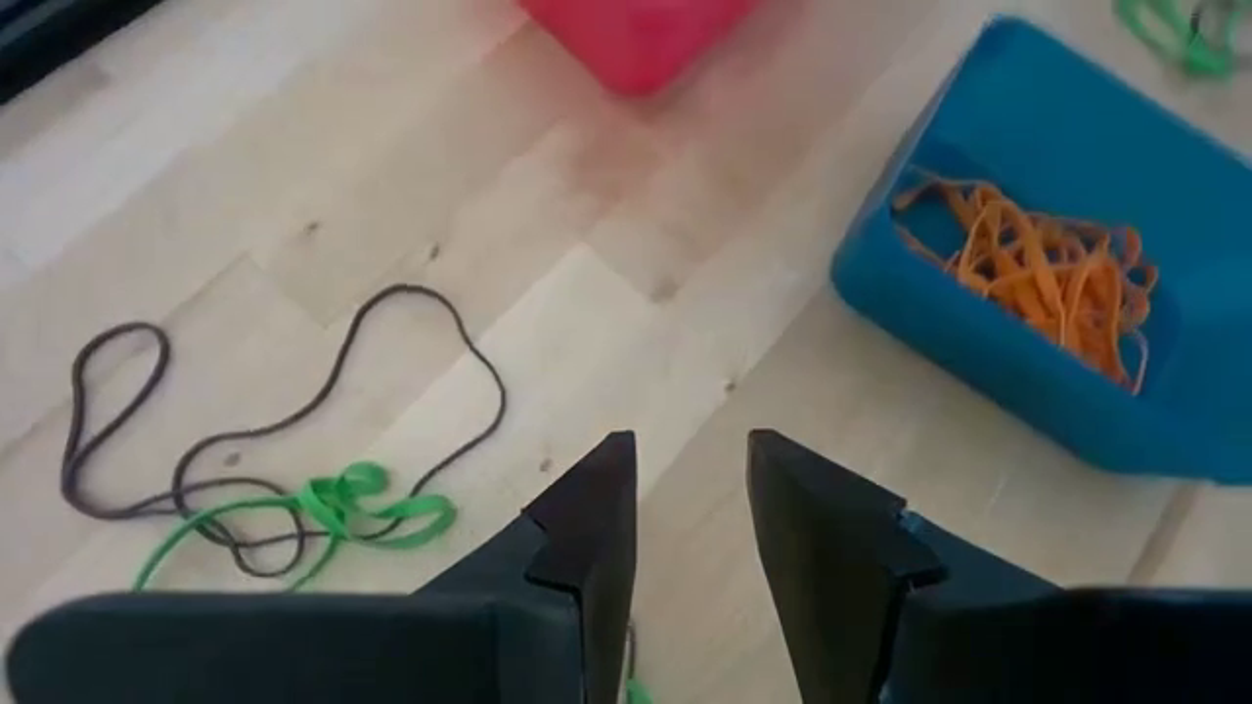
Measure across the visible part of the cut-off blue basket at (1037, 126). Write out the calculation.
Physical span ≈ 13.6 cm
Opposite edges: (1012, 412), (1193, 129)
Apparent span = √((1193 - 1012)² + (412 - 129)²) = 336 px
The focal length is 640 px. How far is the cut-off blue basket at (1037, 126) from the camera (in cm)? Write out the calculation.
Distance from the camera = focal length × physical span / apparent span = 640 × 13.6 / 336 = 25.9 cm
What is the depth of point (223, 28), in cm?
27.8
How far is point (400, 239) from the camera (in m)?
0.268
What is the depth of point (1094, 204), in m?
0.304
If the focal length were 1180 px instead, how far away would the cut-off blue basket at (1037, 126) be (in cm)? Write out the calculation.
Distance from the camera = focal length × physical span / apparent span = 1180 × 13.6 / 336 = 47.8 cm
